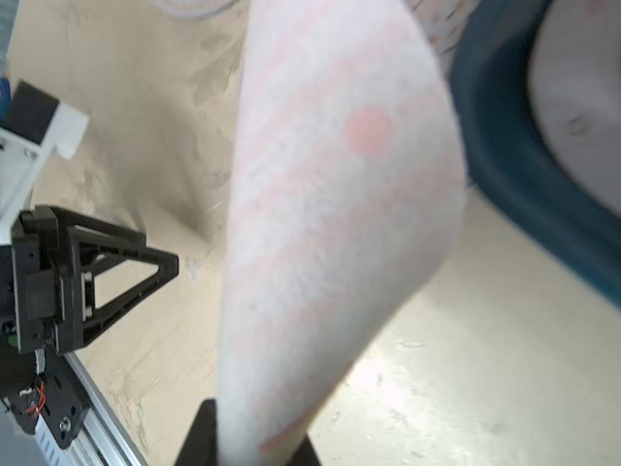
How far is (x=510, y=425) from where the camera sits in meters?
0.229

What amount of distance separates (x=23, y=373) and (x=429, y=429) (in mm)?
404

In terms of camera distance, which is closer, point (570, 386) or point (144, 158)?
point (570, 386)

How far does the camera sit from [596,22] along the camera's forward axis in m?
0.179

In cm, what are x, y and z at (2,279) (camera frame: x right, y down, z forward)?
(-17.9, 2.6, 20.5)

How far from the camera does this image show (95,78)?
352mm

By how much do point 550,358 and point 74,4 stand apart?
474mm

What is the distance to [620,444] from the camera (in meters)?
0.212

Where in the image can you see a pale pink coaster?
[337, 169]

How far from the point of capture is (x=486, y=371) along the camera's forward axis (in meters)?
0.231

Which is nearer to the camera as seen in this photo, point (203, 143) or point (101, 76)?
point (203, 143)

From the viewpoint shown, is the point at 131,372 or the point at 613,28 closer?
the point at 613,28

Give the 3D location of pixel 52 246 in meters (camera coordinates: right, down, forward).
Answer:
(-0.158, 0.008, 0.220)

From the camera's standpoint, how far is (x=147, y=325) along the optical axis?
34.3 cm

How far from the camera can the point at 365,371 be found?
0.850ft

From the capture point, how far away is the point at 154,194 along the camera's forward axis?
32.8 centimetres

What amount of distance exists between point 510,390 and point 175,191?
0.254m
